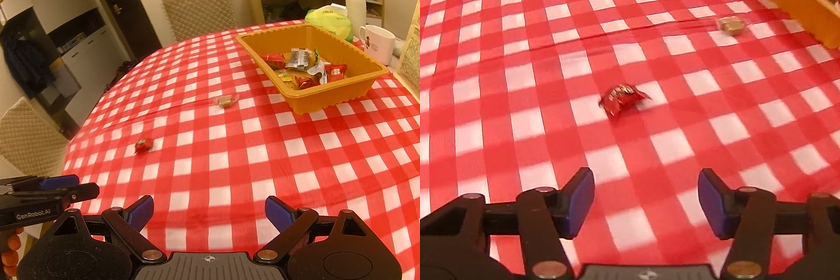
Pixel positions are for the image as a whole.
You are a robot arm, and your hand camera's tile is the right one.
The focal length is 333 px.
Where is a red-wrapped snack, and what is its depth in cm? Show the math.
Location: (624, 98)
Edge pixels: (603, 109), (637, 89)
Size in pixels = sqrt((637 - 603)**2 + (109 - 89)**2) = 39 px
Actual size ~ 3.4 cm
Depth = focal length * actual size / size in pixels = 333 * 3.4 / 39 = 29.0 cm
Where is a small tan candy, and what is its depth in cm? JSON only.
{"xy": [731, 25], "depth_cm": 36.9}
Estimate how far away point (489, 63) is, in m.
0.314
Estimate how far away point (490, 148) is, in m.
0.256
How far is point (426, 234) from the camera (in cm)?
6.8
